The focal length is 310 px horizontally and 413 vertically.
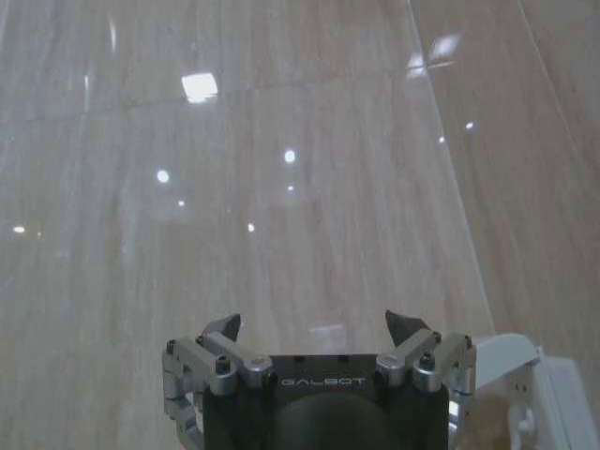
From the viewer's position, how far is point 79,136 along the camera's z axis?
566 mm

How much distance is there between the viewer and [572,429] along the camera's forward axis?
34.5 centimetres

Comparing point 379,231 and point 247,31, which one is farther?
point 247,31

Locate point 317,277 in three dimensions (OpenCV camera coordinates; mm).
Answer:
(24, 51, 476)

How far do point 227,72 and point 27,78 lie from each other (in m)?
0.407

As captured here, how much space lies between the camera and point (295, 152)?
0.554 metres

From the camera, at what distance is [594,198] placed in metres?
0.281

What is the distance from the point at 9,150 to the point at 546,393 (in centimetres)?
89.8

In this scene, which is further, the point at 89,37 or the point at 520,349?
the point at 89,37

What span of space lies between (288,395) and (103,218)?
520mm

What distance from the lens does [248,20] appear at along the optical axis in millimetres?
669

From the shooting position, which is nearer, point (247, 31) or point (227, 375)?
point (227, 375)

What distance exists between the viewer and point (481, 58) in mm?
437

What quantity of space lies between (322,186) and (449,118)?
246 mm

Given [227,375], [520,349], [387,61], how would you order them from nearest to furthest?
[227,375], [520,349], [387,61]

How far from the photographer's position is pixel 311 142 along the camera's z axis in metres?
0.560

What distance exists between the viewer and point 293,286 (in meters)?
0.471

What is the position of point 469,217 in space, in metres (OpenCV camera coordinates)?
(0.275, -0.020, 0.493)

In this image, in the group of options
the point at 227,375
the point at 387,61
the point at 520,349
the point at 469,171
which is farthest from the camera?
the point at 387,61

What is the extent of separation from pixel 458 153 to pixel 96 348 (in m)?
0.621

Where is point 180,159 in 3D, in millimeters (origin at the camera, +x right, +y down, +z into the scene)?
(-222, -102, 549)

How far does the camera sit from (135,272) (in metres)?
0.479

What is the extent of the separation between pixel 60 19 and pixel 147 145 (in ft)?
1.181
